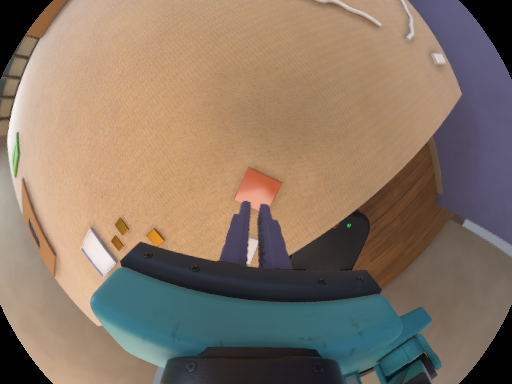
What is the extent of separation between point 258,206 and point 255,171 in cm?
6.7

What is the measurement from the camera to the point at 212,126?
284mm

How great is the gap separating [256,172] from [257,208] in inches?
2.71

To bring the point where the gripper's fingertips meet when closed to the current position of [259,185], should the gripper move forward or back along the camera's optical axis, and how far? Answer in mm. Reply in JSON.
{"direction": "forward", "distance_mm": 101}

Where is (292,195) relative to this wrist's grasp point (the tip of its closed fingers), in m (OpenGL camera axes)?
(0.072, 0.017, -0.112)

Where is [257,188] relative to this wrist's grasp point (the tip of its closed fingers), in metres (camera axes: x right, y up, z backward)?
(0.005, 0.030, -0.103)

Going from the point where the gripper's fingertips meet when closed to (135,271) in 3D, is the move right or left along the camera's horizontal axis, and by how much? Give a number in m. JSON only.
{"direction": "left", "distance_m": 0.049}

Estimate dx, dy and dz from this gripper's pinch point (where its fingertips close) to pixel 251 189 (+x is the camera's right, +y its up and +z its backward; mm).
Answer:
(-6, 29, -103)

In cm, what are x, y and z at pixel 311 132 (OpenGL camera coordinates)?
(10.3, 11.0, -28.7)

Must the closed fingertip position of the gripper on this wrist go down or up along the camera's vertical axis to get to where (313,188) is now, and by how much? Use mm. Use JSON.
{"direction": "up", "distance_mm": 31}

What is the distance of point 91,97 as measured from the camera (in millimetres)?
246

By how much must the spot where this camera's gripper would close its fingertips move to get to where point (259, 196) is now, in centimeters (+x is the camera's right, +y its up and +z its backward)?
(0.9, 1.6, -10.6)

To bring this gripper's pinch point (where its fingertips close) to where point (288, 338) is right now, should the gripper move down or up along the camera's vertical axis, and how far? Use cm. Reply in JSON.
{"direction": "down", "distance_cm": 2.2}

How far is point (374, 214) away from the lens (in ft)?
3.656

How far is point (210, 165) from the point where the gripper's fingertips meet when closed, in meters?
0.146

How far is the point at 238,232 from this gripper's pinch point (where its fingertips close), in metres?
0.083

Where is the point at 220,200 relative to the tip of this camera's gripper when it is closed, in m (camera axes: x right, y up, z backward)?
(-0.066, 0.008, -0.113)

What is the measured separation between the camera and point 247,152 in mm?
297

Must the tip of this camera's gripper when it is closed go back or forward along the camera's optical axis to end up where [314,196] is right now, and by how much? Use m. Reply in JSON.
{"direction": "forward", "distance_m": 0.112}

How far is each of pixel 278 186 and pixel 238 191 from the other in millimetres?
74
